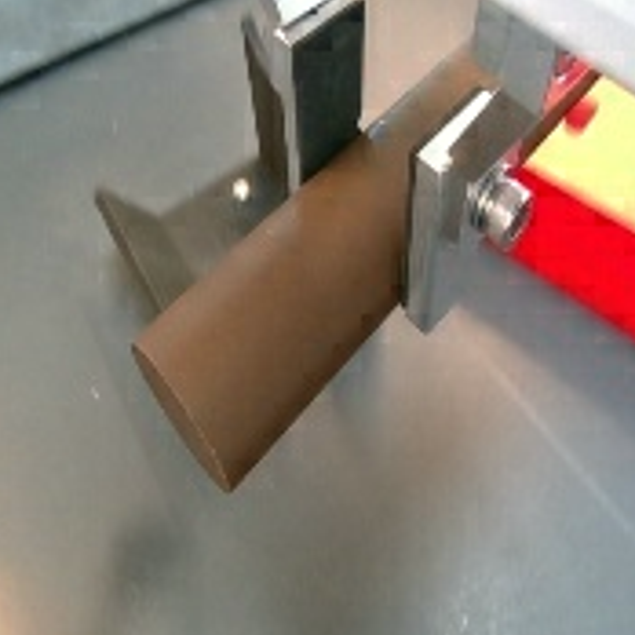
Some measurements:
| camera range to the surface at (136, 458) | 273 mm |
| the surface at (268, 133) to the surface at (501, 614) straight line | 231 mm |
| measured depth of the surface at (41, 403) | 293 mm |
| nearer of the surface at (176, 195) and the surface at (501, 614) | the surface at (501, 614) |
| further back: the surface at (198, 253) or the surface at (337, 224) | the surface at (198, 253) |
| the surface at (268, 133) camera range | 339 mm |
